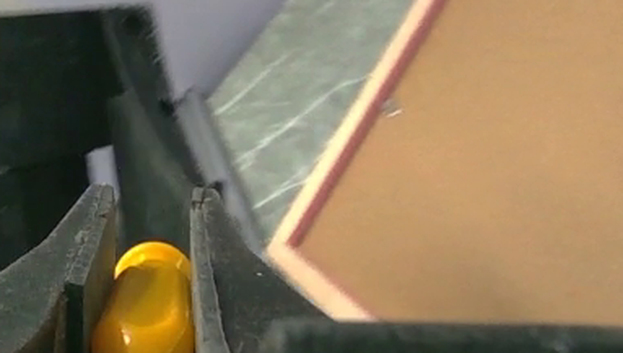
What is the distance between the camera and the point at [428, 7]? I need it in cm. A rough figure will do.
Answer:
48 cm, roughly.
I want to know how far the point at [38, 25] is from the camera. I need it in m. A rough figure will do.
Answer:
It's about 0.22 m away.
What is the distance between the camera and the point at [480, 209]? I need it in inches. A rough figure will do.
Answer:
Its depth is about 16 in.
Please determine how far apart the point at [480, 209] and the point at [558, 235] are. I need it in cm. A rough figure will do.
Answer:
Best guess: 5 cm.
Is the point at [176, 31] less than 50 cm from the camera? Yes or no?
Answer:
No.
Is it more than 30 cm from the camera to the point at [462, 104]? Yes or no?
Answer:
Yes.
